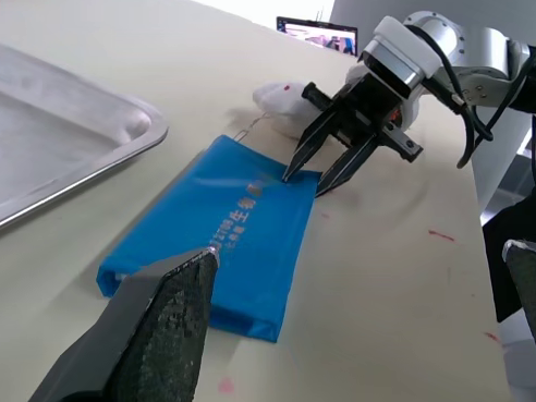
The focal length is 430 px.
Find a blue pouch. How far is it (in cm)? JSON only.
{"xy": [230, 204], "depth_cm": 26.7}
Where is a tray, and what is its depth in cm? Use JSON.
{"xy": [51, 131], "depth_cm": 29.5}
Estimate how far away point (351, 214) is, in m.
0.320
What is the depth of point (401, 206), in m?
0.349
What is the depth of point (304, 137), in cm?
32.9
